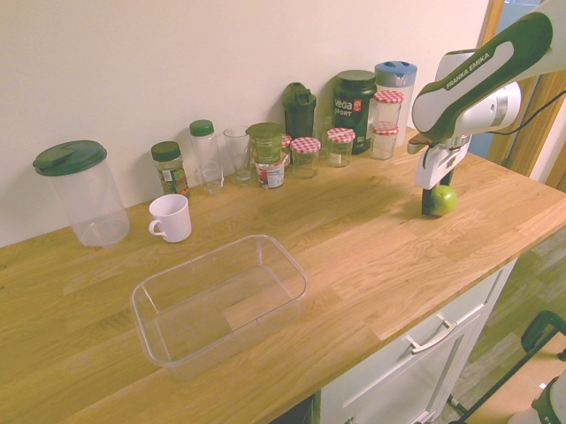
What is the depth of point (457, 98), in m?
0.518
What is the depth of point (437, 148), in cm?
70.2
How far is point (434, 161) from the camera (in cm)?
68.1
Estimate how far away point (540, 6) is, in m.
0.408
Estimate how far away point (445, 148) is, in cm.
70.4
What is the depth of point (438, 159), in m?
0.686
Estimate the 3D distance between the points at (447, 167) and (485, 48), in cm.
31.5
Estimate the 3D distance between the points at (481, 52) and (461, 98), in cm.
6.4
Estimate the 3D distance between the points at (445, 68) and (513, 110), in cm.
14.4
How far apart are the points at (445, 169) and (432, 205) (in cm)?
8.8
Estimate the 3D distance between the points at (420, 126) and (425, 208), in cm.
25.7
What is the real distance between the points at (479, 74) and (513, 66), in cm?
4.7
